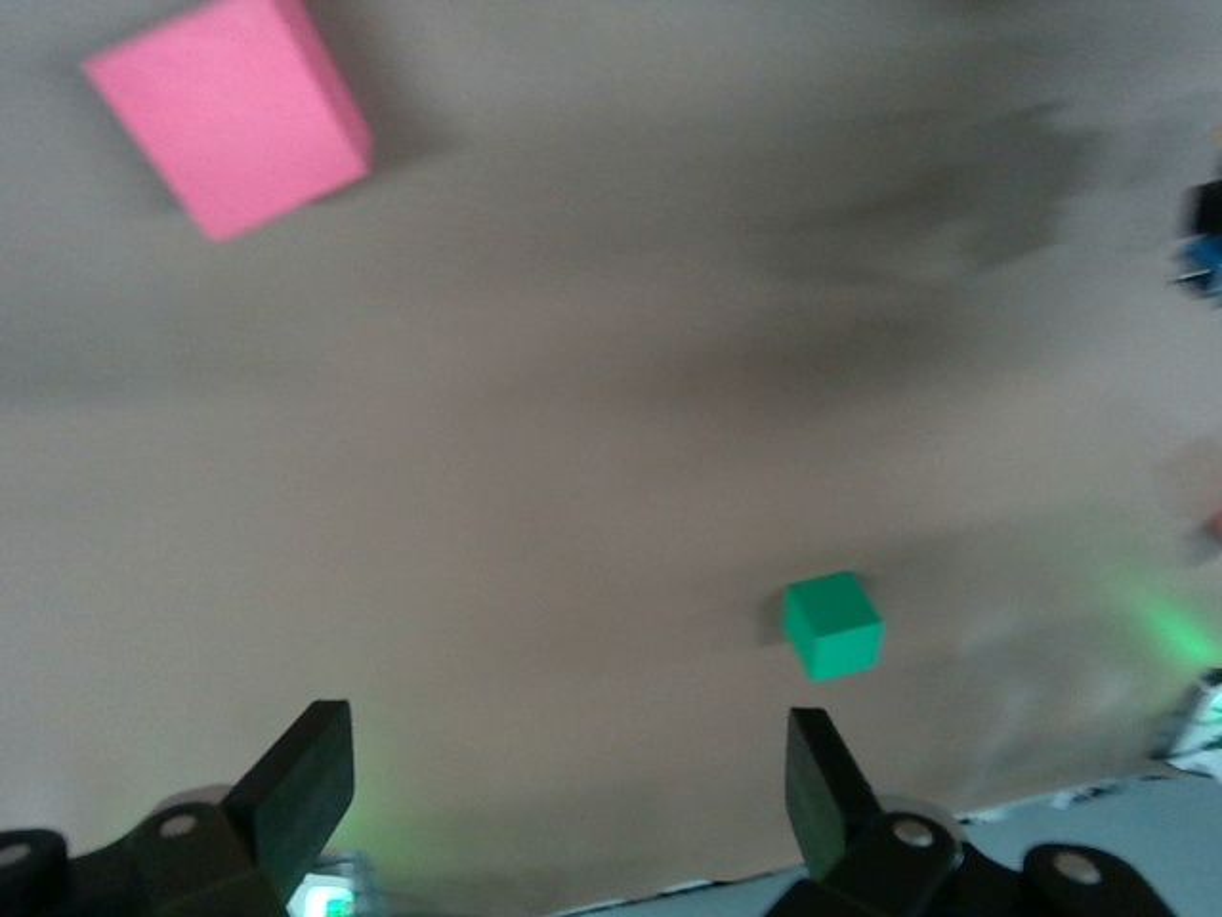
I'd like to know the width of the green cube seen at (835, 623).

2.8 in.

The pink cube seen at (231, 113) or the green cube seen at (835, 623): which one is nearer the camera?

The pink cube.

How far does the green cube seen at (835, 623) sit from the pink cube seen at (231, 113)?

17.3 in.

